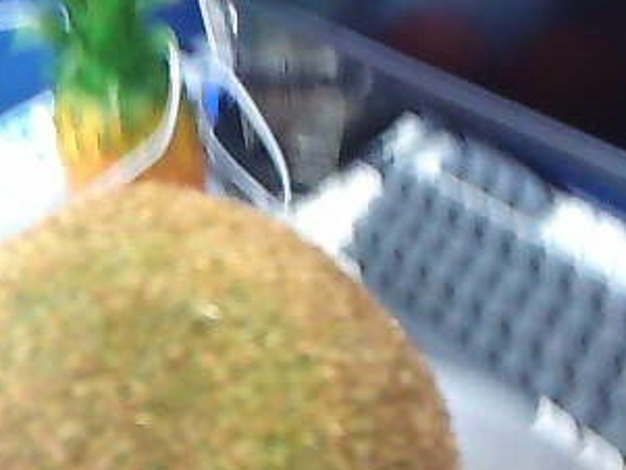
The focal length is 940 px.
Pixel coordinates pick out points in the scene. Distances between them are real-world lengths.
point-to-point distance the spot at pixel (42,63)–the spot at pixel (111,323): 67.2 cm.
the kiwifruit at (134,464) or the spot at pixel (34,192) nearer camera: The kiwifruit at (134,464).
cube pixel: Not found.
